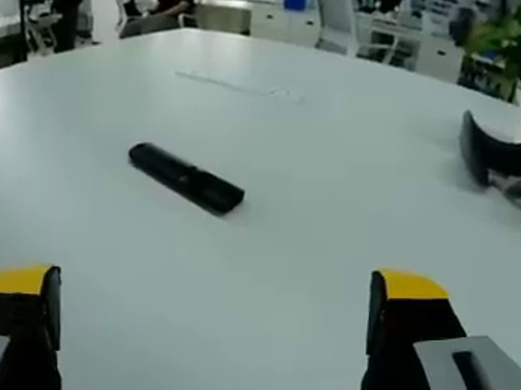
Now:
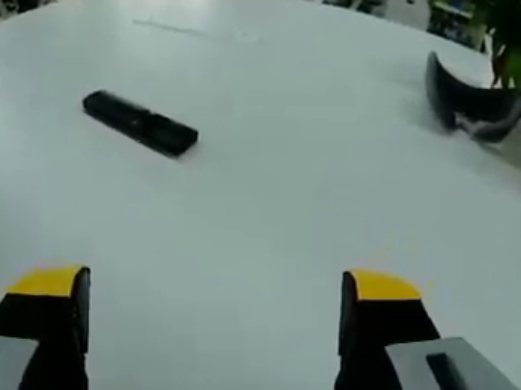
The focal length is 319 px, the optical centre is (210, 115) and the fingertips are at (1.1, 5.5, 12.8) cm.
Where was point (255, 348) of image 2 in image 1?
out of view
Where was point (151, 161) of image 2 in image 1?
[198, 219]
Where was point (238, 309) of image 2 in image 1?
[279, 361]
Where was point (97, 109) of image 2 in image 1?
[143, 162]
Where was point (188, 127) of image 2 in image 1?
[235, 186]
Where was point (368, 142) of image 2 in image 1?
[405, 202]
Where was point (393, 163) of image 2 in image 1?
[429, 223]
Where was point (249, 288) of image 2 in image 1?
[290, 341]
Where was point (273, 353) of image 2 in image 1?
out of view
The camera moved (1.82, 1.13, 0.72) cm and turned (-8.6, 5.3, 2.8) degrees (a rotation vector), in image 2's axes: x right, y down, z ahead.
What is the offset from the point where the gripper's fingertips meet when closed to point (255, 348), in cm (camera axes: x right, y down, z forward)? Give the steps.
In image 1: out of view, so can't triangulate
Estimated depth: about 14.6 cm
Right of the camera: about 2.6 cm
Down from the camera: about 13.4 cm
Offset = (right, down, depth) - fingertips = (2.6, 13.4, 14.6) - (1.1, 5.5, 12.8) = (1.5, 7.9, 1.8) cm
Would the fingertips close on that exact spot? no
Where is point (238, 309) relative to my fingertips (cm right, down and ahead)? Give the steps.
In image 1: (279, 361)
Lens distortion: too large to triangulate
Estimated depth: about 16.9 cm
Right of the camera: about 1.7 cm
Down from the camera: about 11.9 cm
Offset = (right, down, depth) - fingertips = (1.7, 11.9, 16.9) - (1.1, 5.5, 12.8) = (0.6, 6.4, 4.1) cm
Would the fingertips close on that exact spot? no
